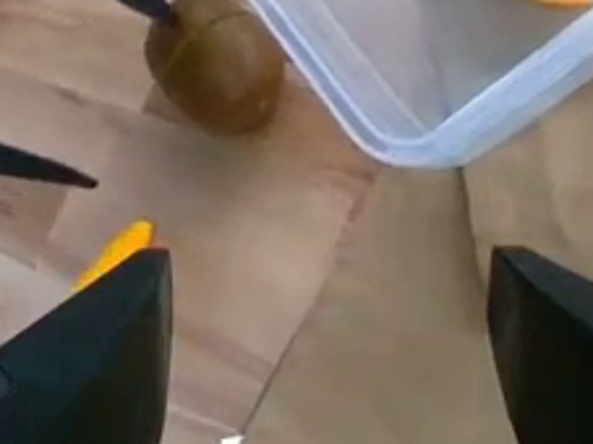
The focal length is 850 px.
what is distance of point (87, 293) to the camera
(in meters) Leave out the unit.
0.091
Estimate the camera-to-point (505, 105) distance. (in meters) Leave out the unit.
0.277
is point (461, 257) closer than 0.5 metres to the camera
yes
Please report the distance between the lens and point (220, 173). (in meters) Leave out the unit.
0.383
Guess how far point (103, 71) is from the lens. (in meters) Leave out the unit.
0.420
